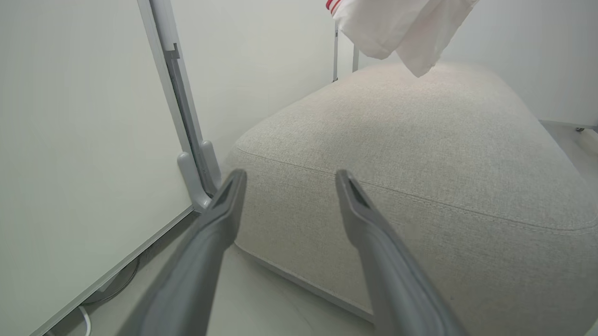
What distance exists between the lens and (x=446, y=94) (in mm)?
484

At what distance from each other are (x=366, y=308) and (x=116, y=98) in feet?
1.974

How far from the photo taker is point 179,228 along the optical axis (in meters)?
0.711

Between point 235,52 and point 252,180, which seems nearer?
point 252,180

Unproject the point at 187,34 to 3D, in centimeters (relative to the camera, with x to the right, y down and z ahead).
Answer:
(-27.4, -32.9, 55.0)

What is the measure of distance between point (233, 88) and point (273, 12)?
34.3 cm

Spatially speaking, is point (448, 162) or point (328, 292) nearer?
point (448, 162)

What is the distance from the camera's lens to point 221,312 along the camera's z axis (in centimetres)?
50.1

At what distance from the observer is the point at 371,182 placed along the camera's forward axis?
30.1 centimetres

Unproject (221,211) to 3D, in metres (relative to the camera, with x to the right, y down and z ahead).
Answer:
(-0.027, 0.015, 0.081)

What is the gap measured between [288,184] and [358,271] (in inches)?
6.33

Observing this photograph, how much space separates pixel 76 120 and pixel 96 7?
0.674ft

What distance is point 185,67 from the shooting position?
1.859ft

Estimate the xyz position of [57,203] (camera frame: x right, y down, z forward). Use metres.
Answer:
(-0.432, 0.064, 0.397)

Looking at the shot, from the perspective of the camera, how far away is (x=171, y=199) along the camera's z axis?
616mm

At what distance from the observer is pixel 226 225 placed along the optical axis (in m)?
0.081

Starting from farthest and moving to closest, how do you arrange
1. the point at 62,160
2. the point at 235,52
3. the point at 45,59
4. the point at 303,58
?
the point at 303,58
the point at 235,52
the point at 62,160
the point at 45,59

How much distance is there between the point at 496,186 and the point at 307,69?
1.035 metres

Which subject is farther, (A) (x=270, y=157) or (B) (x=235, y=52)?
(B) (x=235, y=52)

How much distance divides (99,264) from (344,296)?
20.05 inches

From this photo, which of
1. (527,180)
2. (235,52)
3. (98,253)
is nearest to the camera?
(527,180)

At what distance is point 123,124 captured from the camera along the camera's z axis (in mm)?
470

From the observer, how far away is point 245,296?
1.740 ft
